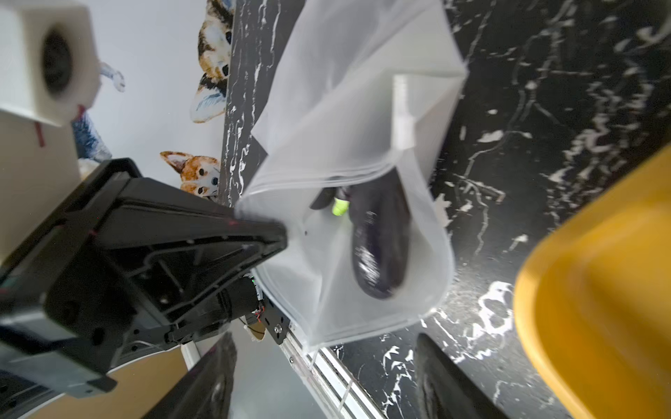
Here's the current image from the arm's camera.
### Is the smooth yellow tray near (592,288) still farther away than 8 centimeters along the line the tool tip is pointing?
Nope

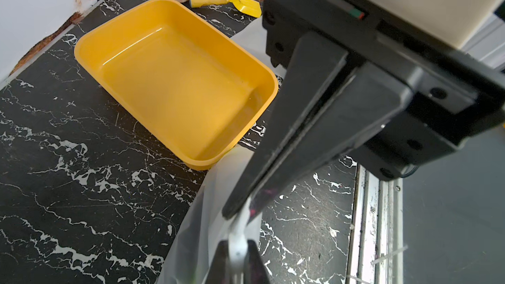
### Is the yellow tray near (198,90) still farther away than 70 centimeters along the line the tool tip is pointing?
Nope

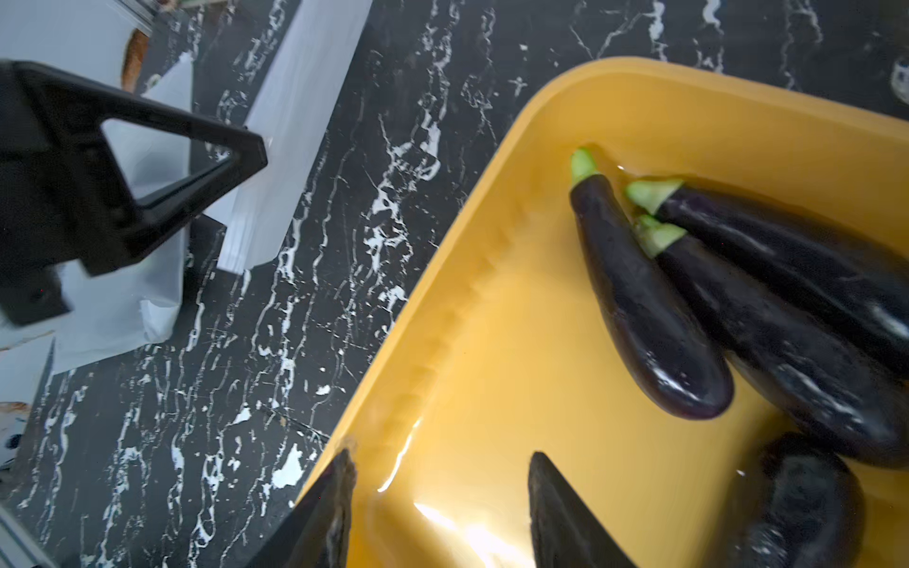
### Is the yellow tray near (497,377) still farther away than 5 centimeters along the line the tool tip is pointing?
Yep

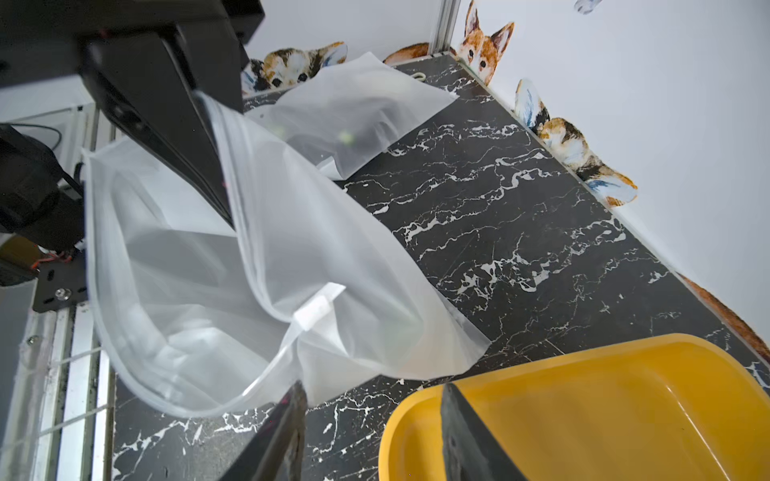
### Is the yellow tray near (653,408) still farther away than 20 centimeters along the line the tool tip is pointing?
Nope

